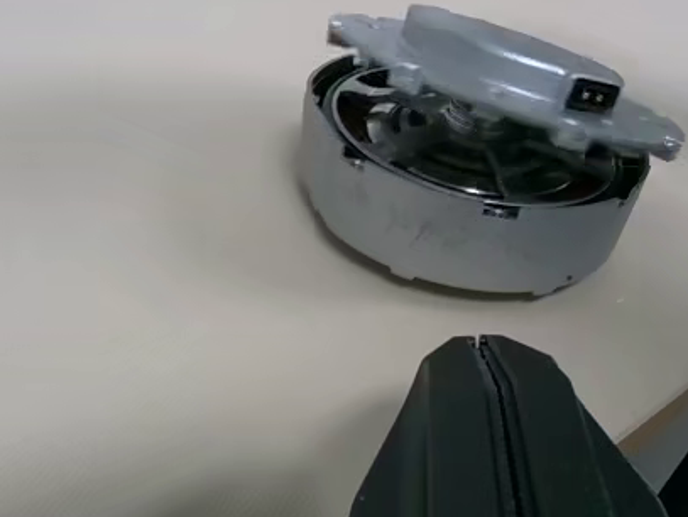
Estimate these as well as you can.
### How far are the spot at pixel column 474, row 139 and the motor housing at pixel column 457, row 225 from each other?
about 0.9 inches

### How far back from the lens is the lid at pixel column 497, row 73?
about 5.9 inches

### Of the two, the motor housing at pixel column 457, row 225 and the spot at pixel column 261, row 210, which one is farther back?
the spot at pixel column 261, row 210

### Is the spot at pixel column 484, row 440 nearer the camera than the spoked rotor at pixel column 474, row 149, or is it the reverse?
the spot at pixel column 484, row 440

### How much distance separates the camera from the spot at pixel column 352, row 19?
about 6.9 inches

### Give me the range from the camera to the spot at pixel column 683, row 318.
about 6.1 inches

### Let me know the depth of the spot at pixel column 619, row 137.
about 5.6 inches

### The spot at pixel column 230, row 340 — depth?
about 5.2 inches

